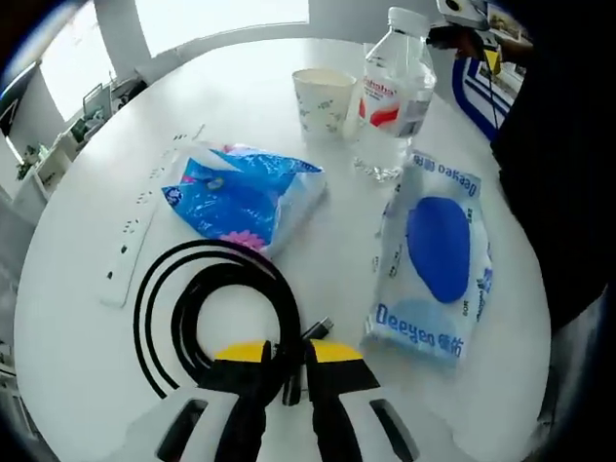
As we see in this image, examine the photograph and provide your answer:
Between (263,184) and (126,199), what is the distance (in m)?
0.235

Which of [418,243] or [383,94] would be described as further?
[418,243]

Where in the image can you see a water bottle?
(397, 93)

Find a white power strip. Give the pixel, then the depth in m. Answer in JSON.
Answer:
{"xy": [133, 241], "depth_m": 0.181}

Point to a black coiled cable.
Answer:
(207, 298)

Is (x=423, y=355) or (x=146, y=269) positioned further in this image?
(x=146, y=269)

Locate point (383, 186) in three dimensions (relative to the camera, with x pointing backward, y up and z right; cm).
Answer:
(-21.1, 4.8, 8.2)

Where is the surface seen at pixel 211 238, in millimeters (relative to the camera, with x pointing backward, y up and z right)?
(-166, -6, -84)

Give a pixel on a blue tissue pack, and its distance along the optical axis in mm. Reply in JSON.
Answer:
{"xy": [245, 197], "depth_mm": 176}

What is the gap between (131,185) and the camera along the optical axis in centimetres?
23.1

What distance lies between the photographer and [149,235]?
0.604 feet

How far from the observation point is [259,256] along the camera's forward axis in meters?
0.159

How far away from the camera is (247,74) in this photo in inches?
17.34

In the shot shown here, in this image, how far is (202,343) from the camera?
134mm

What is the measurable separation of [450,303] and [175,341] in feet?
0.770

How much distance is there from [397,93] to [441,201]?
123 mm

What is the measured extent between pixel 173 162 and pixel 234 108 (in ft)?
0.507

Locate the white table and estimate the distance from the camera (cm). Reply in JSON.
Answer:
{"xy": [319, 249], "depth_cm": 17.5}

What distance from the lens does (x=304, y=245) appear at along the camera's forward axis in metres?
0.178

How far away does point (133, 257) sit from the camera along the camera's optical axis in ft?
0.559

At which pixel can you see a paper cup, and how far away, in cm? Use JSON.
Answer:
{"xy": [323, 98], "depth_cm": 18.0}

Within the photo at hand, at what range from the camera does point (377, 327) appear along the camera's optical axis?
0.410 ft
